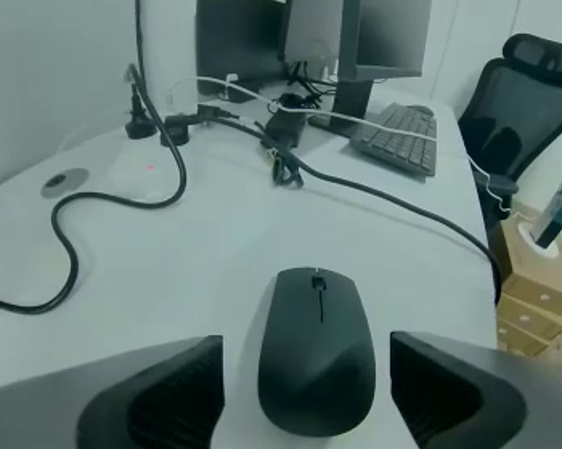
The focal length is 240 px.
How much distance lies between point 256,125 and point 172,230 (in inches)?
9.54

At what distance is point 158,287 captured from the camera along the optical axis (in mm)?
169

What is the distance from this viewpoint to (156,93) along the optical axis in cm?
61.6

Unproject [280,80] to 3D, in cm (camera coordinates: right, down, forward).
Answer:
(-1.1, -46.7, 72.1)

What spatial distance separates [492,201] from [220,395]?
82.3 centimetres

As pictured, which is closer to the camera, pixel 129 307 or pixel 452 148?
pixel 129 307

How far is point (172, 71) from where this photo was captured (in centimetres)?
53.9

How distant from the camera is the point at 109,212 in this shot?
0.738 ft

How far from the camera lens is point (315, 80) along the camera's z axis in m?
0.778

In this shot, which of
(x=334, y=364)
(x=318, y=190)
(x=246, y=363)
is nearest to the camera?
(x=334, y=364)

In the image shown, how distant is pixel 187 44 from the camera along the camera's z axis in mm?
470

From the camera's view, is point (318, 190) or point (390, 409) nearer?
point (390, 409)

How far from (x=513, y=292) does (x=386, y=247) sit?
37.85 inches

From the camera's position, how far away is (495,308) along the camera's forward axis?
0.526 feet

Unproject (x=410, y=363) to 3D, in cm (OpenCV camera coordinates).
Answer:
(4.2, 4.7, 6.7)

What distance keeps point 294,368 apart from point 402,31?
43.8 cm

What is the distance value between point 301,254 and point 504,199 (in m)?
0.788

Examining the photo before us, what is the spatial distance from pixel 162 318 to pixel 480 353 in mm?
170

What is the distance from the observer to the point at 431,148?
36.5 cm

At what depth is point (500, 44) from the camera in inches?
28.69

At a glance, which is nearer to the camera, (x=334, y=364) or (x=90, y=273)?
(x=334, y=364)

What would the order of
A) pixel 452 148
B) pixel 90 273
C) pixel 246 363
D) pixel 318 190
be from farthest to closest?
pixel 452 148 → pixel 318 190 → pixel 90 273 → pixel 246 363

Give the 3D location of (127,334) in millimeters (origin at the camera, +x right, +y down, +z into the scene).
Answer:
(-101, 71, 140)
